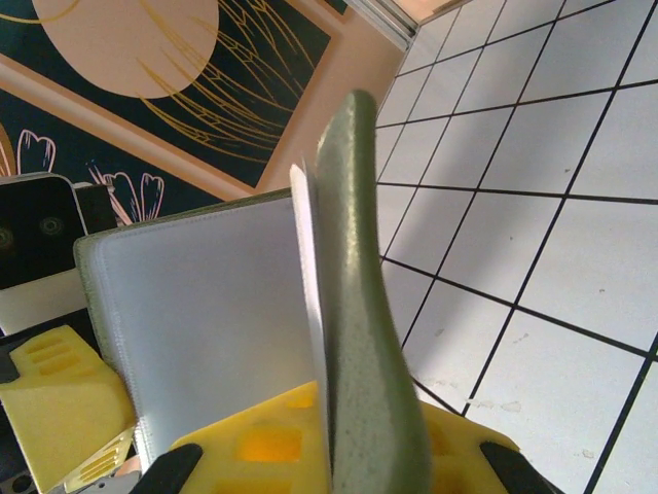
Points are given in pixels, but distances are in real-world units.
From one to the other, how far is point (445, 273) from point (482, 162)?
0.417 feet

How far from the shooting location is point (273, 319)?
12.0 cm

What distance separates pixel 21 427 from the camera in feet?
0.369

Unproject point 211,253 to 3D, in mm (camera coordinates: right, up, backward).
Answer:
(-34, -1, -119)

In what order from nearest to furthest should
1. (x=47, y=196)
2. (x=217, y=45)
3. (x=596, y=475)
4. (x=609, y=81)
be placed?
(x=47, y=196), (x=596, y=475), (x=609, y=81), (x=217, y=45)

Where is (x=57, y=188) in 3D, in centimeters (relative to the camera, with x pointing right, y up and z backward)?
(-11.6, 2.7, -17.2)

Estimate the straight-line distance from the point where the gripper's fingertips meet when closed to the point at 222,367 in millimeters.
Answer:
44

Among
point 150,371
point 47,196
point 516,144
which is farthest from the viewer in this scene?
point 516,144

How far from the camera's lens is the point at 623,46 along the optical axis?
0.344 meters

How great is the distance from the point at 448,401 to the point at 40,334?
30.2cm

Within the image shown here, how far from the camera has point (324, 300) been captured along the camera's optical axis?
0.066 metres

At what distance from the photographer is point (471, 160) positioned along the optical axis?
1.465 ft

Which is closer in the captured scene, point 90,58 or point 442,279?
point 442,279

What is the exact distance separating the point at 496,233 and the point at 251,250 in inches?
12.34

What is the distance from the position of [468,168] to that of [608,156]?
14.7 cm

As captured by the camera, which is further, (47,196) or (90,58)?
(90,58)

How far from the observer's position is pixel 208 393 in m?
0.121

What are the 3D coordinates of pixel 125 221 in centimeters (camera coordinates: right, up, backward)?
(-32.3, 4.7, -64.4)

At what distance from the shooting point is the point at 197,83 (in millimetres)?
655

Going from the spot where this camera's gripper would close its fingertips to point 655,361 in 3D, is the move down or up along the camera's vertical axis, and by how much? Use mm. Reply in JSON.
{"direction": "down", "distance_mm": 31}

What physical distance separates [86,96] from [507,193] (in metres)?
0.598

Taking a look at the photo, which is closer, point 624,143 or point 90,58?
point 624,143

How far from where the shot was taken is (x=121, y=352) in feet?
0.394

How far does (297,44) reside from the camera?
707 millimetres

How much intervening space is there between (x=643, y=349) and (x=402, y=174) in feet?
1.171

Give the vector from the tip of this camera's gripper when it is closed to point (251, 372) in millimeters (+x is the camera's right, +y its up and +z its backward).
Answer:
(-25, -1, -28)

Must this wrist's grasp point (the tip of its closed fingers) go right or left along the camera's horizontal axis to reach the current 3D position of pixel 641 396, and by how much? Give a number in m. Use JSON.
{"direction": "right", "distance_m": 0.182}
